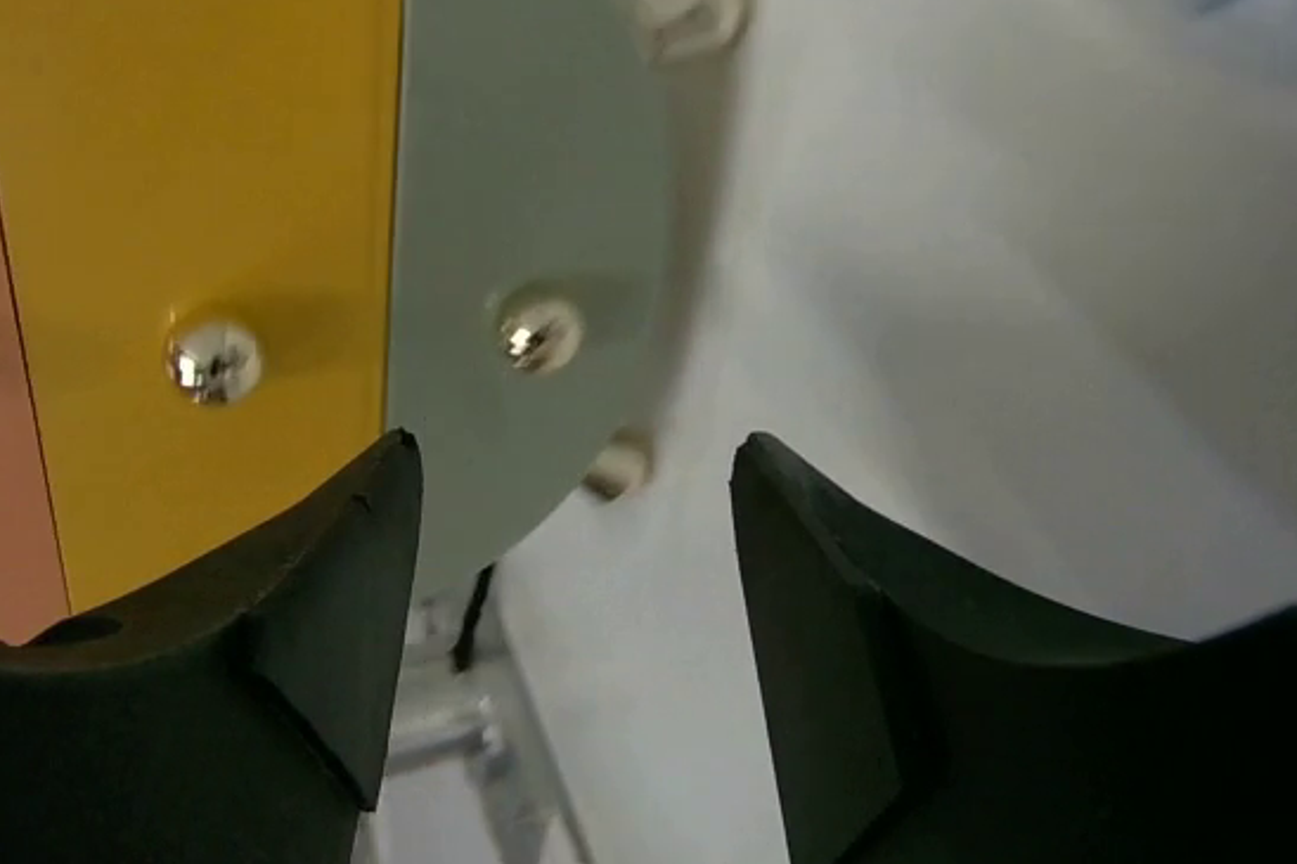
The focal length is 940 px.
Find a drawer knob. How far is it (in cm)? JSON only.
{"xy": [211, 356], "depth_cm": 20.3}
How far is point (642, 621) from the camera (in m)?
0.329
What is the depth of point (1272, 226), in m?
0.134
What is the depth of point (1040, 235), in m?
0.169
